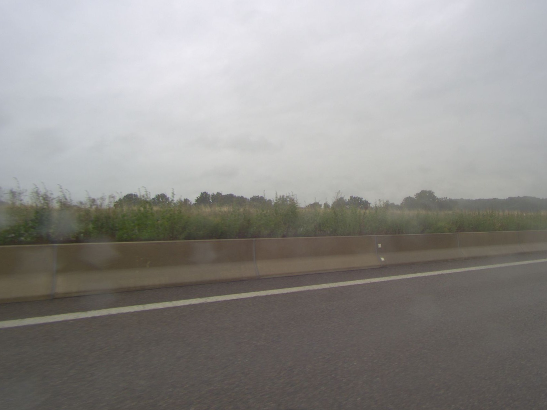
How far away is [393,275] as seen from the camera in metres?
7.37

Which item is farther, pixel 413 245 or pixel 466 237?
pixel 466 237

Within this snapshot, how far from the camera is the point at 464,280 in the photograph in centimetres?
689

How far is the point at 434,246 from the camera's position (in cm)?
982

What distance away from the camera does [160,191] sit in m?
7.45

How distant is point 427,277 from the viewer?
715 centimetres

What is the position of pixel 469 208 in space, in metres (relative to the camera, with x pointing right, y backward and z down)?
(7.45, -12.30, 0.11)

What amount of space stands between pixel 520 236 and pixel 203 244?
11816 millimetres

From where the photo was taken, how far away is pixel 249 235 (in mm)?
7566

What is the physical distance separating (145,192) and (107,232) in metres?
1.08

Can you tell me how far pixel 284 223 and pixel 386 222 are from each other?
3598mm

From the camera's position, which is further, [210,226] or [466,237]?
[466,237]

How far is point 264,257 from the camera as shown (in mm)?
7325

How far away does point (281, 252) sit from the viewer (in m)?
7.54

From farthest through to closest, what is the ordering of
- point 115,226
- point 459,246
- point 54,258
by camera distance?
1. point 459,246
2. point 115,226
3. point 54,258

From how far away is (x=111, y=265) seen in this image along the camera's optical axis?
6.05 meters

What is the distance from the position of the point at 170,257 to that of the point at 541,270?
862 centimetres

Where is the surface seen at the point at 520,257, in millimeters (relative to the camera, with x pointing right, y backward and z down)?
(7730, -10058, 1574)

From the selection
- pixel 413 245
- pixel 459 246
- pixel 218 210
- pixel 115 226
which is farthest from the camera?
pixel 459 246

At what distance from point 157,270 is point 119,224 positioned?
1616 mm

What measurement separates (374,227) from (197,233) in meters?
5.30

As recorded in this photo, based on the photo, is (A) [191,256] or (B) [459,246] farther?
(B) [459,246]

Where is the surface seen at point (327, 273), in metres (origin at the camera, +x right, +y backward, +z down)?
(1.24, -7.65, 1.51)
